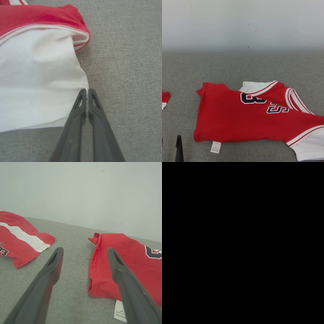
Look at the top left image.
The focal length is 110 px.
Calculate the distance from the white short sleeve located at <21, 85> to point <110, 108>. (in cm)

The distance is about 9.9 centimetres.

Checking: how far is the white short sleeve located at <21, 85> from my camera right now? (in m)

The camera is 0.122 metres from the white short sleeve located at <21, 85>.

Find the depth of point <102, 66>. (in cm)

Its depth is about 13.1 centimetres.

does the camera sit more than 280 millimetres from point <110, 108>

No.

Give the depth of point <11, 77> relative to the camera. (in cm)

12.1 centimetres from the camera.

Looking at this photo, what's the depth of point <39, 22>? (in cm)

Approximately 11.9 centimetres.

